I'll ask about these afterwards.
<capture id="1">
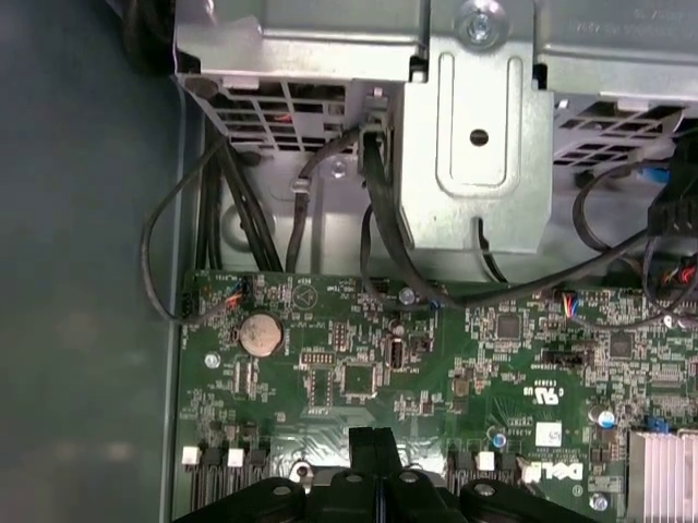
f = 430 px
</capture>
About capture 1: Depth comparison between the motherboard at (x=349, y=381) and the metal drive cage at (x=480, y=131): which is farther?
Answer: The motherboard is farther.
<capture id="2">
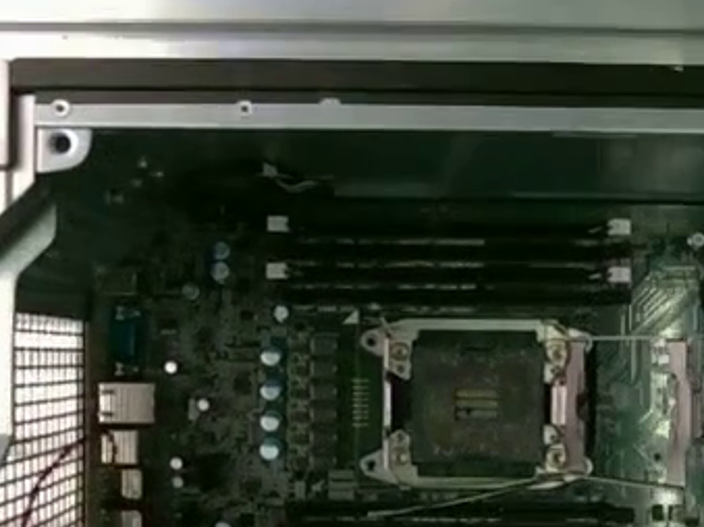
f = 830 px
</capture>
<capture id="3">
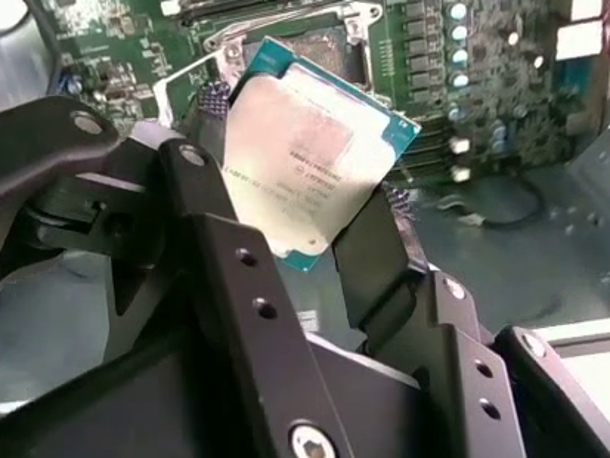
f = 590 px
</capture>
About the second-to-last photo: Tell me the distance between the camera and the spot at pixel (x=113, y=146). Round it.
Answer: Maybe 24 cm.
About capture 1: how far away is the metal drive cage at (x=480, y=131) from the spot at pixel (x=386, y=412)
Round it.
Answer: I'd say 14 cm.
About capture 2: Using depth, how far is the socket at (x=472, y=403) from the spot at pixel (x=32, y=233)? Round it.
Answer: It comes to 20 cm.
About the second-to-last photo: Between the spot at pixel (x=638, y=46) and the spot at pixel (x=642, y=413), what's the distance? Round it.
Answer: Somewhere around 18 cm.
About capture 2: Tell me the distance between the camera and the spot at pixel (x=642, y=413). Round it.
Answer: Depth: 36 cm.
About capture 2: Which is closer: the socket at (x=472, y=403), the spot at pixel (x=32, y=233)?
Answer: The spot at pixel (x=32, y=233) sits closer.
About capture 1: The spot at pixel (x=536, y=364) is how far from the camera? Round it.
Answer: It's roughly 22 cm from the lens.
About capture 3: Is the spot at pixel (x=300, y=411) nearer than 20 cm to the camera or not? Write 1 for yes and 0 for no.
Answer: 1
